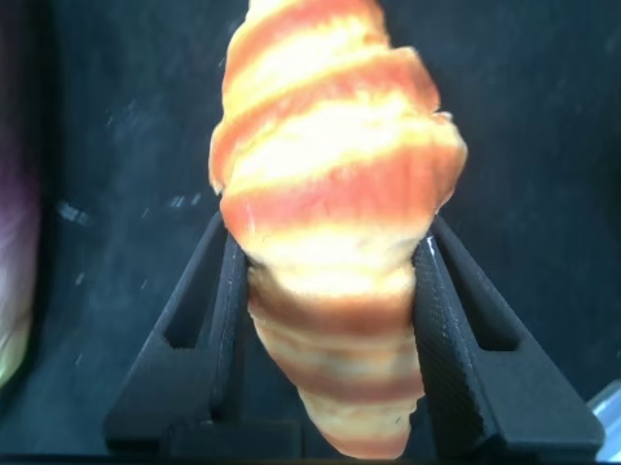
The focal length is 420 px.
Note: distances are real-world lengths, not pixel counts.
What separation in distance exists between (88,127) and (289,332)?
8.9cm

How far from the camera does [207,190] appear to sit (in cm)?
13.5

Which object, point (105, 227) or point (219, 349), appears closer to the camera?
point (219, 349)

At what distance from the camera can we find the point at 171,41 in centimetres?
12.6

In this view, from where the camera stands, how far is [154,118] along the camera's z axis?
0.129 metres

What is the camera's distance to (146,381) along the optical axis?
0.069 m

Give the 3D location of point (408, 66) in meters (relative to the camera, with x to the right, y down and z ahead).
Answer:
(0.023, -0.039, 0.099)

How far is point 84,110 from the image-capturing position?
0.127m

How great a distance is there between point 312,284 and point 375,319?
0.018 meters

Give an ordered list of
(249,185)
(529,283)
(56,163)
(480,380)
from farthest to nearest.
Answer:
1. (529,283)
2. (56,163)
3. (249,185)
4. (480,380)

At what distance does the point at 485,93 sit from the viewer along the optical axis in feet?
0.455

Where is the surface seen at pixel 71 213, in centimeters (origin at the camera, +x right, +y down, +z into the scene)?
(-7.6, -0.6, 13.1)

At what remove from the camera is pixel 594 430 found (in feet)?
0.213

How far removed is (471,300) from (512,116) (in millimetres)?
82

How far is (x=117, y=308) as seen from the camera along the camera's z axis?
0.138 meters

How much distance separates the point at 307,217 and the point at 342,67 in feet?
0.113

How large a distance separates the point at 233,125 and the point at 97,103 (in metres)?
0.055

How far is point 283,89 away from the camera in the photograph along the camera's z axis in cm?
9.5

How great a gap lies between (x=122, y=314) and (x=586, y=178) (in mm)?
165

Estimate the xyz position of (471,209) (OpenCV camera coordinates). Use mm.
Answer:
(54, -8, 145)

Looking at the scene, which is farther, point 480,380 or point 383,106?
point 383,106

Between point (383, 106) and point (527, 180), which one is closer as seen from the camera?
point (383, 106)

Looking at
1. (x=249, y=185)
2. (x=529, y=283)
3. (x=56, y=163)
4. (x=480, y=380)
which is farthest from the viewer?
(x=529, y=283)
